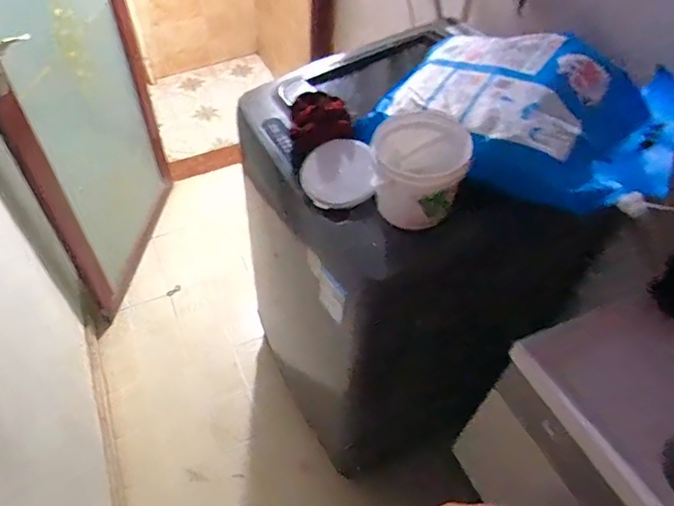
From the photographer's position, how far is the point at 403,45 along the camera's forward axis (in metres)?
1.002

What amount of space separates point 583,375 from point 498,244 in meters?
0.255

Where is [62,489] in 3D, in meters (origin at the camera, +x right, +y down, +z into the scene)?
(-0.554, 0.477, 0.950)

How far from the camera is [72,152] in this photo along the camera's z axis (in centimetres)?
134.5

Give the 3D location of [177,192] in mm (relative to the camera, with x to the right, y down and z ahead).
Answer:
(-632, -239, 1885)

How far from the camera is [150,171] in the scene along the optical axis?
1.735 meters

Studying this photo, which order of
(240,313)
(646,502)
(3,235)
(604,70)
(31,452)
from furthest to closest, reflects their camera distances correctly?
(240,313) > (3,235) > (31,452) > (604,70) > (646,502)

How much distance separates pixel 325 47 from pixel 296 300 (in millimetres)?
992

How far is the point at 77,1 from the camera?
1.184 m

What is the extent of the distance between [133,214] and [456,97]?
4.032ft

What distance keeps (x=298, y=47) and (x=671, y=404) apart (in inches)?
76.85

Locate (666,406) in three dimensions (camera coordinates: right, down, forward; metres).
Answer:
(0.483, 0.228, 0.820)

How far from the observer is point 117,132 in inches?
58.52

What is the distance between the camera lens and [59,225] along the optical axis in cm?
125.7

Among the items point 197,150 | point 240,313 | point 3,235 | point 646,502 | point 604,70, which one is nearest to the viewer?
point 646,502

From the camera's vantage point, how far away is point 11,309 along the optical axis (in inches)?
36.93

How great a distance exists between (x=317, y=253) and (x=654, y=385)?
1.770 feet

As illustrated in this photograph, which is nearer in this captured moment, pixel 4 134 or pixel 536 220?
pixel 536 220

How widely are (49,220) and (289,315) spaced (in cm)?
69.0

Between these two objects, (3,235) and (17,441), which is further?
(3,235)

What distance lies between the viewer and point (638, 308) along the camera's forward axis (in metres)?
0.784

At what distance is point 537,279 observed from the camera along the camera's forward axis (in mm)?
872

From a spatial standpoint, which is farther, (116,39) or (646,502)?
(116,39)
